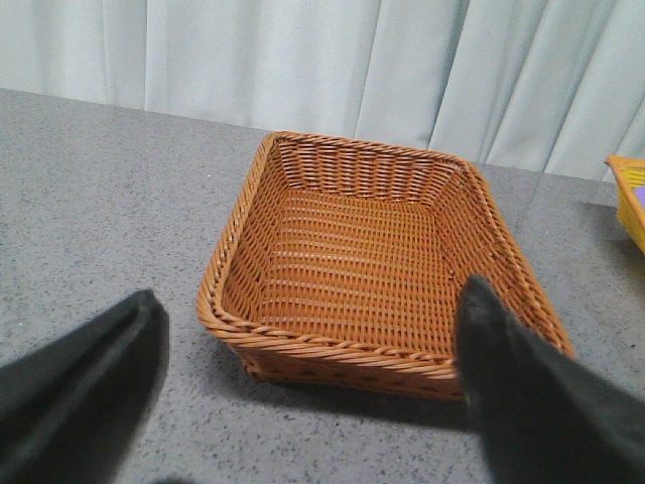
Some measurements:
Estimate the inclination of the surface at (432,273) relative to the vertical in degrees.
90
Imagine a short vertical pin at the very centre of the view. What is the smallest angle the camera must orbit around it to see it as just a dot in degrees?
58
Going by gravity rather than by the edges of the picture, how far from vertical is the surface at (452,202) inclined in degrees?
23
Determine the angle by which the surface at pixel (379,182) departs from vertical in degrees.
15
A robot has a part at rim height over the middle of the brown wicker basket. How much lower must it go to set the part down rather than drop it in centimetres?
6
